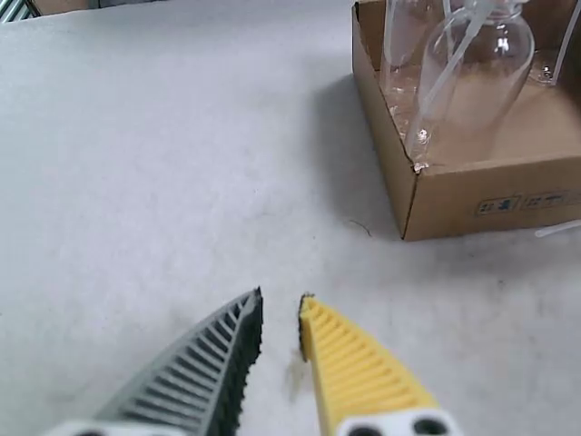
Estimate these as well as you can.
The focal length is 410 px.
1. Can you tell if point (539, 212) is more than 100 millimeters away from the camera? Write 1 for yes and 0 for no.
1
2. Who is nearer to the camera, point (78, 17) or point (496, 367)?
point (496, 367)
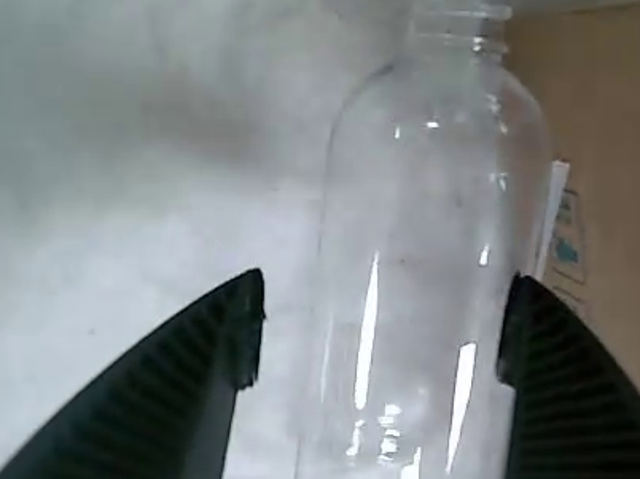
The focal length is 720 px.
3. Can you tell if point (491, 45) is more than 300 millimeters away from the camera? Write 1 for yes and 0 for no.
0
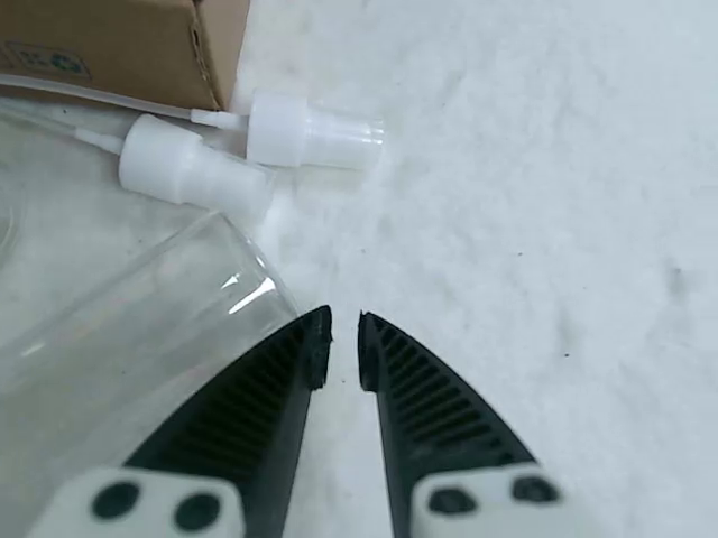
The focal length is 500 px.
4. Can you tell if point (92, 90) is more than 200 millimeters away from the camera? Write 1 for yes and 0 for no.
0
